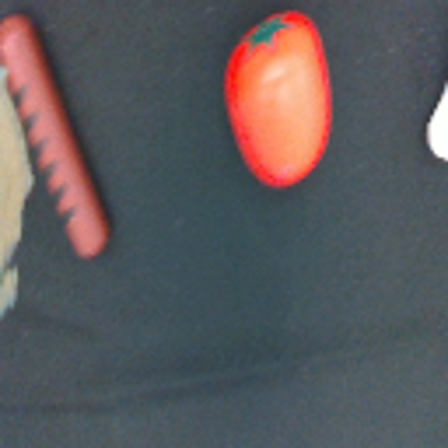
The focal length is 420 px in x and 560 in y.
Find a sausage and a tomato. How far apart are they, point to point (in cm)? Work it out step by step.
Sausage: pixel (54, 138), depth ≈ 23.9 cm
Tomato: pixel (278, 99), depth ≈ 20.2 cm
Difference in the image plane ≈ 12.0 cm
Depth difference = 23.9 − 20.2 = 3.7 cm
Total distance = √(difference in the image plane² + depth difference²) = √(12.0² + 3.7²) = 12.6 cm
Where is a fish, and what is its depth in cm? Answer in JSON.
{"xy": [439, 127], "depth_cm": 25.3}
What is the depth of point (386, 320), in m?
0.303
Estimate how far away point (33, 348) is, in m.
0.310
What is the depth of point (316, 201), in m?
0.272
